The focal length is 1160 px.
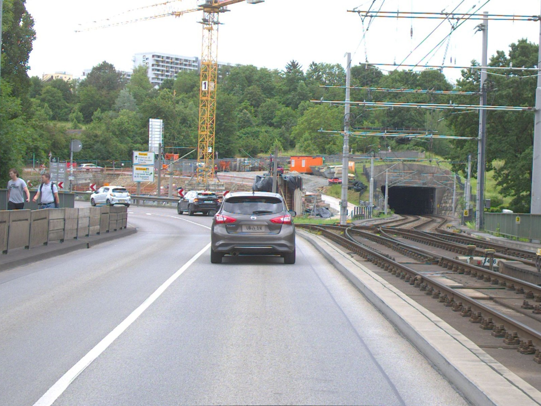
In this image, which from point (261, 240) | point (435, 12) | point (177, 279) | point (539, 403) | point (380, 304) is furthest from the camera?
point (435, 12)

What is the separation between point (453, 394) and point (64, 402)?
2882mm

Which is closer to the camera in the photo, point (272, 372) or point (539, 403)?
point (539, 403)

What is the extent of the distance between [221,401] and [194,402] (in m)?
0.20

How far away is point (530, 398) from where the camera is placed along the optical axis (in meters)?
7.82

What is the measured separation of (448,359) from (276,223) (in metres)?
13.4

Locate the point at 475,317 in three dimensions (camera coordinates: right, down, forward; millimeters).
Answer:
(2540, 1413, 14373)

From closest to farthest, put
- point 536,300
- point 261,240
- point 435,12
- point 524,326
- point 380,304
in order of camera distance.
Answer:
point 524,326, point 380,304, point 536,300, point 261,240, point 435,12

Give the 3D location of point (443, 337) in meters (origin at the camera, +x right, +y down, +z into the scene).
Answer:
(1.64, 1.27, 10.99)

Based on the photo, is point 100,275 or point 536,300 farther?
point 100,275

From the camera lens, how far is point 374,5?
141ft

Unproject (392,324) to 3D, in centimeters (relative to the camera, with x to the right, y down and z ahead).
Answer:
(139, 138, 1327)

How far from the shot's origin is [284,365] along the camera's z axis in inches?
392

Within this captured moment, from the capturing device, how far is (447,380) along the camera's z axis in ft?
30.5

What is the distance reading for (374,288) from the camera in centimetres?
1694

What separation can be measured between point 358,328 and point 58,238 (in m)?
14.9

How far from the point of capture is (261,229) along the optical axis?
23.1 m

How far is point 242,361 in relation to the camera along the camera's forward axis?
10149mm

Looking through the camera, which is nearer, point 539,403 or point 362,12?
point 539,403

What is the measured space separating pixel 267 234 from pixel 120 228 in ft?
49.8

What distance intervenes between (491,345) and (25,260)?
11.8m

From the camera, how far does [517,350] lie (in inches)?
456

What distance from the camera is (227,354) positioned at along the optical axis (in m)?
10.6
